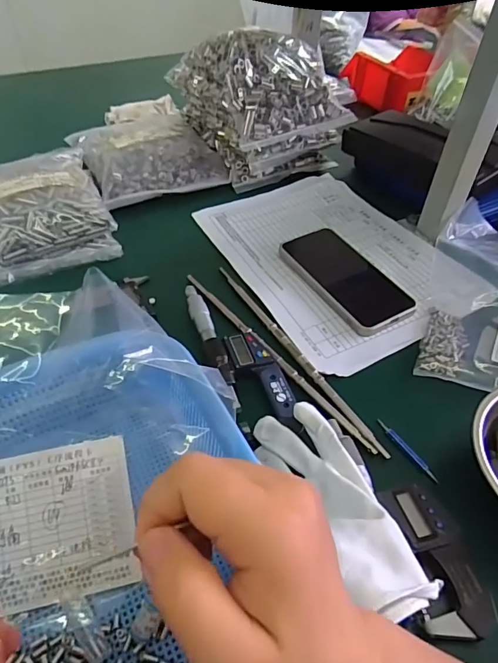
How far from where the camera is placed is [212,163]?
2.034 ft

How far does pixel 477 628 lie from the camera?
0.259 metres

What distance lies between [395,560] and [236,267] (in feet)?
1.100

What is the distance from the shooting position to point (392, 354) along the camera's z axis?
41.4 cm

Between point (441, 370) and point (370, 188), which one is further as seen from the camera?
point (370, 188)

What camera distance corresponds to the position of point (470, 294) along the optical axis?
1.519ft

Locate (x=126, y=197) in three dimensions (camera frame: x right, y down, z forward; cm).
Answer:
(-15.6, -17.1, 57.4)

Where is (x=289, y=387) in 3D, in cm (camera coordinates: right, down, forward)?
(3.4, 4.7, 37.8)

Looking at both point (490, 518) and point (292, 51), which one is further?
point (292, 51)

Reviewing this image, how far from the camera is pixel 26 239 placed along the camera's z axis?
18.41 inches

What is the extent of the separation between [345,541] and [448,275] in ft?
1.078

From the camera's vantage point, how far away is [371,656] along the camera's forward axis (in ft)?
0.547

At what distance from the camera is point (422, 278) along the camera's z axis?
1.588 feet

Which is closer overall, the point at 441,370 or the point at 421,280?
the point at 441,370

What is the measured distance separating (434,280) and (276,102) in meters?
0.281

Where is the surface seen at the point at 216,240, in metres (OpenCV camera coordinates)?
(-0.039, -0.108, 0.536)

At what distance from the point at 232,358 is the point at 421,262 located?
0.843 feet

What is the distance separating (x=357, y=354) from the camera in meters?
0.416

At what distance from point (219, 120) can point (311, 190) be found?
167 mm

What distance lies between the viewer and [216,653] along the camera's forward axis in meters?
0.134

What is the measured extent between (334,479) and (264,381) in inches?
4.26

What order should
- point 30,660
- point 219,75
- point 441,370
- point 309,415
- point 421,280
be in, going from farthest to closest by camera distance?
1. point 219,75
2. point 421,280
3. point 441,370
4. point 309,415
5. point 30,660

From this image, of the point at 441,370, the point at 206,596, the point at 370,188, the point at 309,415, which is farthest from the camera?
the point at 370,188
